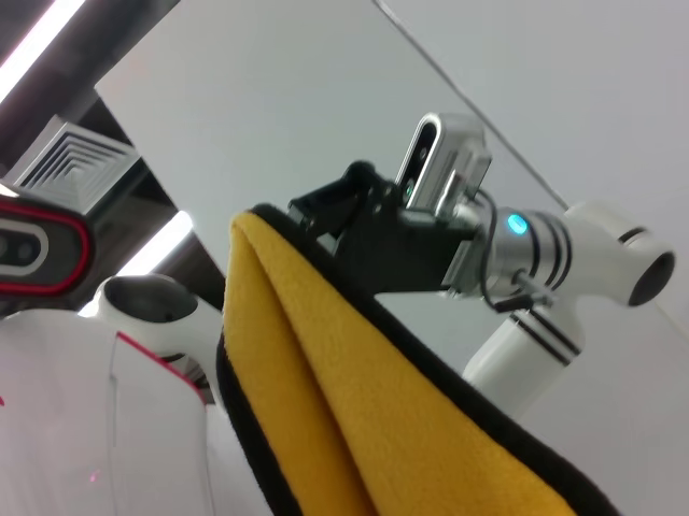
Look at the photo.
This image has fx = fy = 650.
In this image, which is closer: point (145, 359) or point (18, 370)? Point (18, 370)
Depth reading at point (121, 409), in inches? 13.3 inches
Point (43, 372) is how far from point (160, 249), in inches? 143.8 inches
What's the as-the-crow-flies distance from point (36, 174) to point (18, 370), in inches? 117.8 inches
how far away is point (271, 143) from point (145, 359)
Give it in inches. 21.8 inches
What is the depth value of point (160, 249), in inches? 151.3 inches
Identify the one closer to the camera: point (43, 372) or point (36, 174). Point (43, 372)
